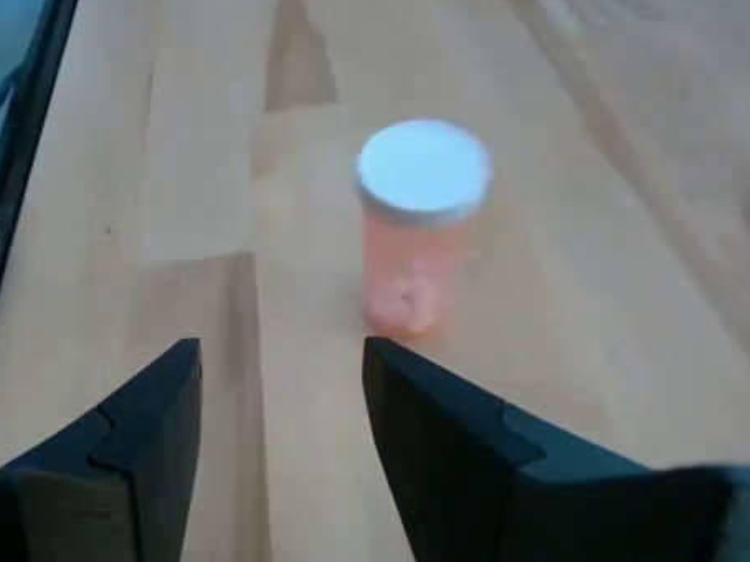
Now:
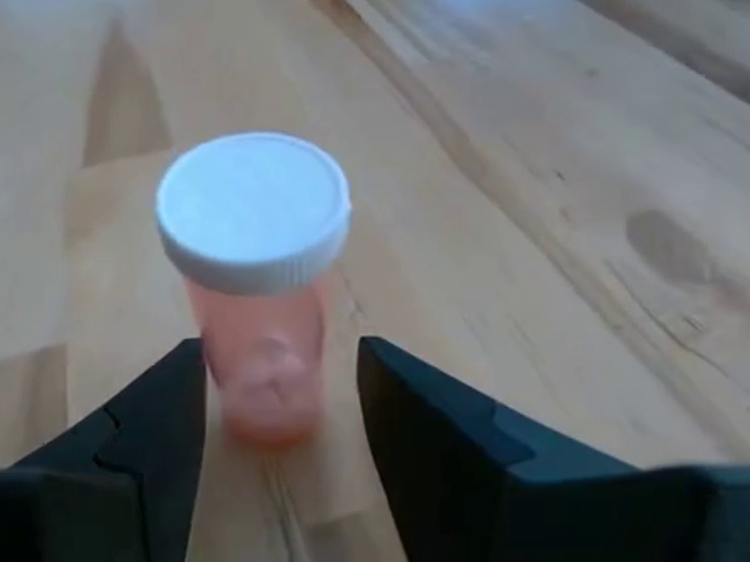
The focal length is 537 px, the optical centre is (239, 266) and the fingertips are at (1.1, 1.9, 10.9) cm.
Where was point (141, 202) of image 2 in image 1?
[313, 145]
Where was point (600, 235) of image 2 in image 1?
[715, 211]
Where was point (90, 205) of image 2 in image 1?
[272, 145]
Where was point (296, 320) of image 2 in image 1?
[434, 248]
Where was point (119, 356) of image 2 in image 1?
[294, 265]
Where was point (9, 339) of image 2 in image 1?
[212, 242]
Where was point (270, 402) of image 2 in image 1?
[403, 308]
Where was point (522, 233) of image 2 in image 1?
[639, 202]
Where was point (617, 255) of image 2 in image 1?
[727, 231]
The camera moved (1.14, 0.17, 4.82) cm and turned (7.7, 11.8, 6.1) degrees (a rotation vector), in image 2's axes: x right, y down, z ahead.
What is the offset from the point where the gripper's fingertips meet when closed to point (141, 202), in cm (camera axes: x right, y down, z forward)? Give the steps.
Same point in image 1: (313, 145)
Lens distortion: small
Without the rotation = (313, 145) rotated by (-7.7, -11.8, -6.1) degrees = (192, 218)
Parallax in x = 192 − 141 = 51 px
Pixels from centre = 192 − 239 = -47 px
Depth = (focal length × move right − pixels from centre × move ahead) ÷ parallax = (537 × 1.14 − (-47) × 4.82) ÷ 51 = (612.18 − (-226.54)) ÷ 51 = 838.72 ÷ 51 = 16.4 cm
Right of the camera = (x − centre x) × depth ÷ focal length = (141 − 239) × 16.4 ÷ 537 = -3.0 cm
Down from the camera = (y − centre y) × depth ÷ focal length = (202 − 266) × 16.4 ÷ 537 = -2.0 cm
Offset = (right, down, depth) − fingertips = (-3.0, -2.0, 16.4) − (1.1, 1.9, 10.9) = (-4.1, -3.9, 5.5) cm
Would the fingertips close on that exact spot? no
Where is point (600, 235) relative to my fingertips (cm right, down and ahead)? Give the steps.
Same point in image 1: (715, 211)
Lens distortion: small
Without the rotation = (715, 211) rotated by (-7.7, -11.8, -6.1) degrees = (539, 248)
Parallax in x = 539 − 600 = -61 px
Pixels from centre = 539 − 239 = 300 px
Depth = (focal length × move right − pixels from centre × move ahead) ÷ parallax = (537 × 1.14 − 300 × 4.82) ÷ (-61) = (612.18 − 1446) ÷ (-61) = -833.82 ÷ (-61) = 13.7 cm
Right of the camera = (x − centre x) × depth ÷ focal length = (600 − 239) × 13.7 ÷ 537 = 9.2 cm
Down from the camera = (y − centre y) × depth ÷ focal length = (235 − 266) × 13.7 ÷ 537 = -0.8 cm
Offset = (right, down, depth) − fingertips = (9.2, -0.8, 13.7) − (1.1, 1.9, 10.9) = (8.1, -2.7, 2.8) cm
Would the fingertips close on that exact spot? no
